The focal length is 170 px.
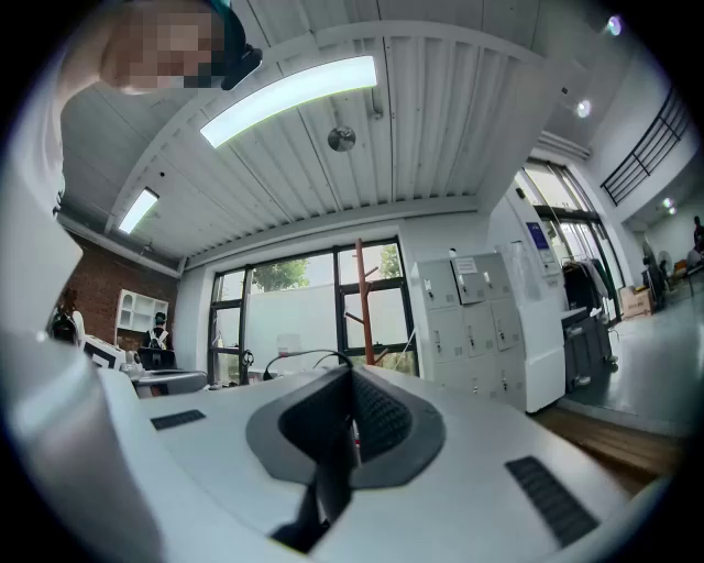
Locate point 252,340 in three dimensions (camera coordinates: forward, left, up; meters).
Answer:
(2.335, 1.631, -0.950)

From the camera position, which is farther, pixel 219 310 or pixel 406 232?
pixel 219 310

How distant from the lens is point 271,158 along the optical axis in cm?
136.0

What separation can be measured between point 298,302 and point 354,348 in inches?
41.04

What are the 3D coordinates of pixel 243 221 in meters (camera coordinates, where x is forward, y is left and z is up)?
(2.149, 1.664, 0.903)

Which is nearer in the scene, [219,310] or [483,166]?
[483,166]

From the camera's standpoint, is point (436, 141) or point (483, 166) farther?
point (483, 166)

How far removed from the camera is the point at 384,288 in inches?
86.75

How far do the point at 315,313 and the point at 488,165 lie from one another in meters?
3.057

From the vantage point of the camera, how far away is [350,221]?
2.172 m

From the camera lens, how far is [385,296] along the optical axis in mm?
2175

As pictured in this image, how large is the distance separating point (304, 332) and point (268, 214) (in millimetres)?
1748

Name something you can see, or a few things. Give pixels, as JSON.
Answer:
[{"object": "dark band", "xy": [321, 489]}]

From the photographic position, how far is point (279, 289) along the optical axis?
98.81 inches

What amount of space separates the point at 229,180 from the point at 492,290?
2991mm

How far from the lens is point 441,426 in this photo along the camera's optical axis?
5.4 centimetres

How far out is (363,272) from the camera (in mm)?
766

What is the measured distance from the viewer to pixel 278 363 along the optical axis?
1562 mm
